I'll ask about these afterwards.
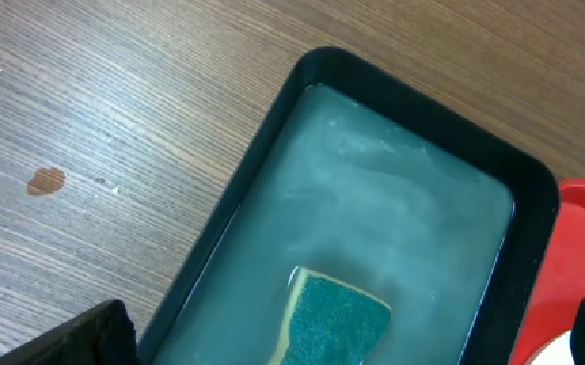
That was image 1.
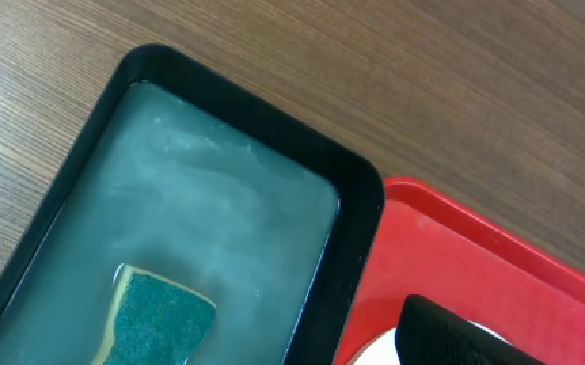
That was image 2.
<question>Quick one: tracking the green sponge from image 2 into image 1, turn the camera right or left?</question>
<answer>right</answer>
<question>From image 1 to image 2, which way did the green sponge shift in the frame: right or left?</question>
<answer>left</answer>
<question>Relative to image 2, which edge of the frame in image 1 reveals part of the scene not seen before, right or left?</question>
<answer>left</answer>
